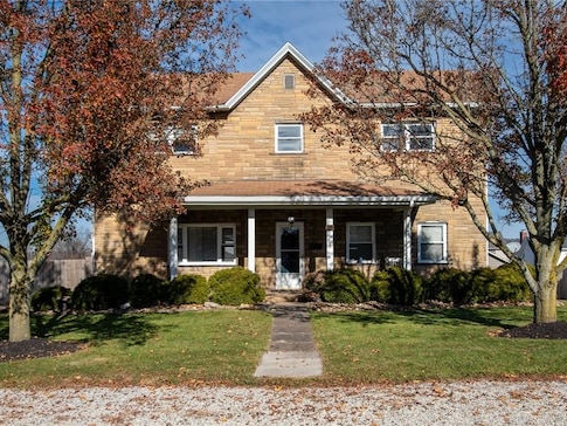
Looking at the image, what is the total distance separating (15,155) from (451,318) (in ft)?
32.4

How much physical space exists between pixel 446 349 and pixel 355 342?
1.67 meters

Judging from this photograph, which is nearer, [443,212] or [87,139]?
[87,139]

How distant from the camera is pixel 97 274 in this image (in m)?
18.8

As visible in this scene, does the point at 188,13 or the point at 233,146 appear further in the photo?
the point at 233,146

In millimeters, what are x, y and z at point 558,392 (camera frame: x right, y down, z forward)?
(3379, 2207, 7365)

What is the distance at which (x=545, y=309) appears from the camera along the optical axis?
38.0 ft

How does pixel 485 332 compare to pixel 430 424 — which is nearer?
pixel 430 424

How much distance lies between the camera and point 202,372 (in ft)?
28.8

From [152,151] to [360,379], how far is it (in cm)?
499

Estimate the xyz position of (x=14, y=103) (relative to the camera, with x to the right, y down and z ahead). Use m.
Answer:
(-4.18, -1.70, 9.33)

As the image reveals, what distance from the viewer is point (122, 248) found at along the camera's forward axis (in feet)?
63.3

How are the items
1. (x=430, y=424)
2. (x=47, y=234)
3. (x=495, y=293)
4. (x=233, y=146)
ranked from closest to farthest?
(x=430, y=424), (x=47, y=234), (x=495, y=293), (x=233, y=146)

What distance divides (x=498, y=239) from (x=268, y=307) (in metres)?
6.67

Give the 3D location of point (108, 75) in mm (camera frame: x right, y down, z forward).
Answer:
(-2643, -2071, 9047)

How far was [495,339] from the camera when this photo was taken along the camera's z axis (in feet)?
35.4

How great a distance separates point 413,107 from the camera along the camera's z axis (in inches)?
503

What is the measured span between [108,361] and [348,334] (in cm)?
462

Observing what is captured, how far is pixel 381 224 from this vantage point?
757 inches

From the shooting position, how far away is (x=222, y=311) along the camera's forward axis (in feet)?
50.8

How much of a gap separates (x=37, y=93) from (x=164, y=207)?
2.71m

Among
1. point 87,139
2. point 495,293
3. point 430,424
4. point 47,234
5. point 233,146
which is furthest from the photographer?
point 233,146

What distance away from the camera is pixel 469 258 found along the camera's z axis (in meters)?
19.4
